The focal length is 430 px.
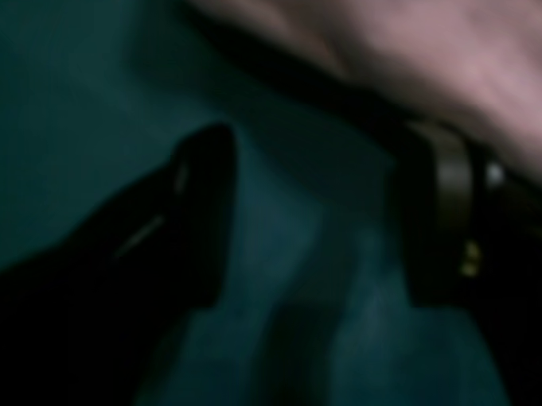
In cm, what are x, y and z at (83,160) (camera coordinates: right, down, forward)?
(-5.2, -1.2, 13.1)

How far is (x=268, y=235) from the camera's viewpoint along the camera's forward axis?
0.146 meters

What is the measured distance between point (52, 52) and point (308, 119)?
0.071 meters

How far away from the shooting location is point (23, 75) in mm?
122

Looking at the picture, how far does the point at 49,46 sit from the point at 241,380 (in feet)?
0.406

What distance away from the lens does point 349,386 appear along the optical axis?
6.71 inches

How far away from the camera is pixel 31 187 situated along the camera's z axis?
132mm

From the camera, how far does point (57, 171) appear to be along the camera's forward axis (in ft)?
0.430

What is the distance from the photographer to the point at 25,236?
0.136 meters

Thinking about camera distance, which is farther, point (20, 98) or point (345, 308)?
point (345, 308)

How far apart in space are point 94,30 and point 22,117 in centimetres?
3.0

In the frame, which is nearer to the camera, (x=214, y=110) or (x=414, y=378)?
(x=214, y=110)

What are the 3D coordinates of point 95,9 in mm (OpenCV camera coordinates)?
(-45, -51, 119)

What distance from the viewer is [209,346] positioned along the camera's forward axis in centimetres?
15.6

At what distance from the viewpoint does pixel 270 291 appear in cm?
15.3

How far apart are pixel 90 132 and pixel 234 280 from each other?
6.3cm

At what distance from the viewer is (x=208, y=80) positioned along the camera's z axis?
128 mm

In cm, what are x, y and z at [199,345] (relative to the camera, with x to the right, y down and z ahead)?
(-2.4, 4.9, 15.6)

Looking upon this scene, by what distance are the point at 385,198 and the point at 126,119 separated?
0.278 ft

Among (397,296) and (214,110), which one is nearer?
(214,110)
